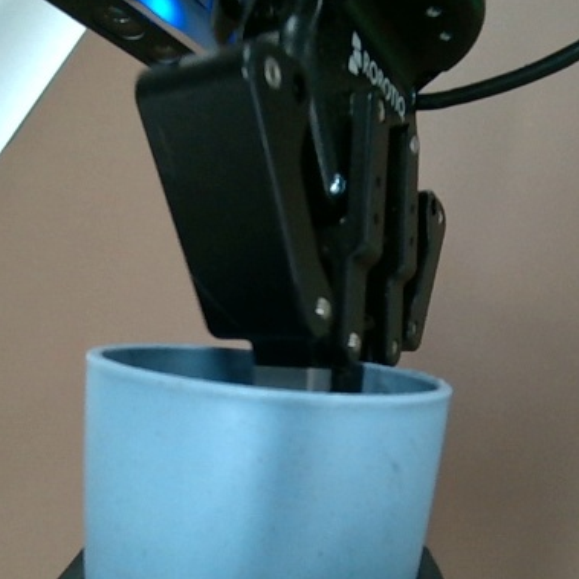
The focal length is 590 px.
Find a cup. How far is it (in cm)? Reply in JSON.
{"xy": [258, 514], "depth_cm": 10.0}
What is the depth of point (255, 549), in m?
0.101
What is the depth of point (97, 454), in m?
0.110
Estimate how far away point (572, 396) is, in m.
0.474
